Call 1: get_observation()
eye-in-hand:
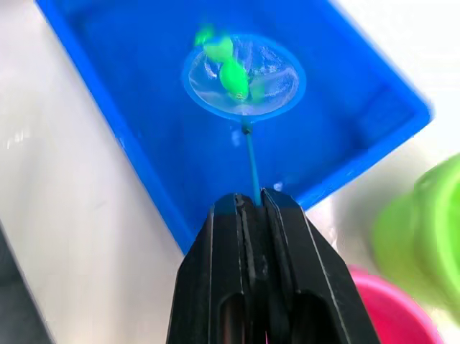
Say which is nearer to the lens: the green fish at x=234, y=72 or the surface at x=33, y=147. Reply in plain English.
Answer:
Comparing the green fish at x=234, y=72 and the surface at x=33, y=147, the smaller distance from the camera belongs to the green fish at x=234, y=72.
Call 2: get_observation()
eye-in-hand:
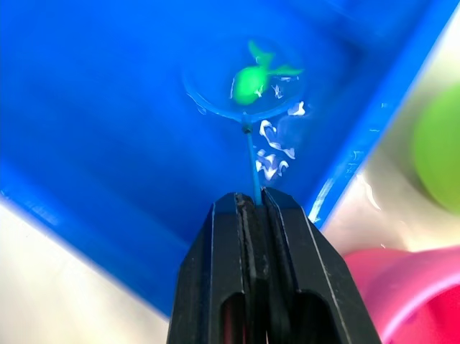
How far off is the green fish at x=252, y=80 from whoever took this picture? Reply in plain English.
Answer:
The green fish at x=252, y=80 is at a depth of 15.9 cm.
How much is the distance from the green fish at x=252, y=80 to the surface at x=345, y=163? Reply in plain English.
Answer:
distance from the green fish at x=252, y=80 to the surface at x=345, y=163 is roughly 6.9 cm
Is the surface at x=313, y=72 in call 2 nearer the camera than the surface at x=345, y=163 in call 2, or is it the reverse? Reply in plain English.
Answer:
In the depth comparison of the surface at x=313, y=72 in call 2 and the surface at x=345, y=163 in call 2, the closer one is the surface at x=345, y=163 in call 2.
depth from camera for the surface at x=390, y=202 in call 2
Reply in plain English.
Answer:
The range from the camera to the surface at x=390, y=202 in call 2 is 18.0 cm.
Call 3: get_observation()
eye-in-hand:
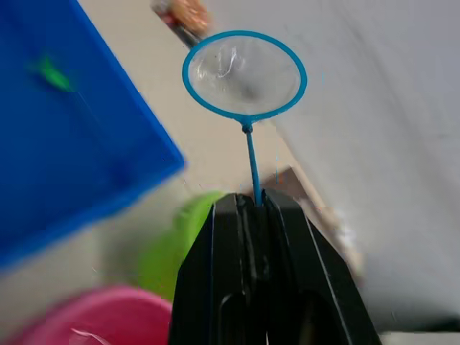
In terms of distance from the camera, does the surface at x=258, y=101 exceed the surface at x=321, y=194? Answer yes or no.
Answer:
No.
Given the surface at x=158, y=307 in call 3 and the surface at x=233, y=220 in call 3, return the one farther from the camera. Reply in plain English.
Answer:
Measured from the camera, the farther of the surface at x=158, y=307 in call 3 and the surface at x=233, y=220 in call 3 is the surface at x=158, y=307 in call 3.
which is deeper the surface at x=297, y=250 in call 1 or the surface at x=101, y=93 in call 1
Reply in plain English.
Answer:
Of the surface at x=297, y=250 in call 1 and the surface at x=101, y=93 in call 1, the one farther from the camera is the surface at x=101, y=93 in call 1.
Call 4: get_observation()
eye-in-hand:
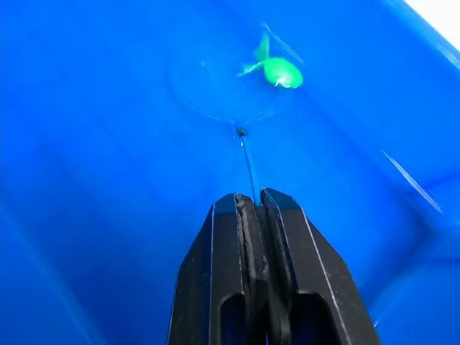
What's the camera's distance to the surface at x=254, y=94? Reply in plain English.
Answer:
The z-distance from the camera to the surface at x=254, y=94 is 16.6 cm.
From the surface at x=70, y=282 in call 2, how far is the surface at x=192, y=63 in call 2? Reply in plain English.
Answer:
The distance of the surface at x=70, y=282 in call 2 from the surface at x=192, y=63 in call 2 is about 15.3 cm.
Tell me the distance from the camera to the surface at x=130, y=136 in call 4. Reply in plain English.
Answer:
The estimated depth of the surface at x=130, y=136 in call 4 from the camera is 14.9 cm.
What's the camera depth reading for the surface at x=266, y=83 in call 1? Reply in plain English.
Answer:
The image puts the surface at x=266, y=83 in call 1 at a depth of 19.5 cm.
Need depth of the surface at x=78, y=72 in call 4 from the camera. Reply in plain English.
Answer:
By my estimate, the surface at x=78, y=72 in call 4 is 15.7 cm from the camera.
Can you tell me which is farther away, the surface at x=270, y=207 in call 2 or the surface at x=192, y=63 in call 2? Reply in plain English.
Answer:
When the surface at x=270, y=207 in call 2 and the surface at x=192, y=63 in call 2 are compared by camera distance, the farther is the surface at x=192, y=63 in call 2.
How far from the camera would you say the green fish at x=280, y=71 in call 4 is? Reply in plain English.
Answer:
The green fish at x=280, y=71 in call 4 appears at a camera distance of 16.2 cm.
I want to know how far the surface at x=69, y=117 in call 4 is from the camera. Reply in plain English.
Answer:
The estimated depth of the surface at x=69, y=117 in call 4 from the camera is 14.7 cm.
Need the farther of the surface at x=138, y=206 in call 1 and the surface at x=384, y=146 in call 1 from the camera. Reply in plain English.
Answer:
Looking at the surface at x=138, y=206 in call 1 and the surface at x=384, y=146 in call 1, the one further back is the surface at x=138, y=206 in call 1.
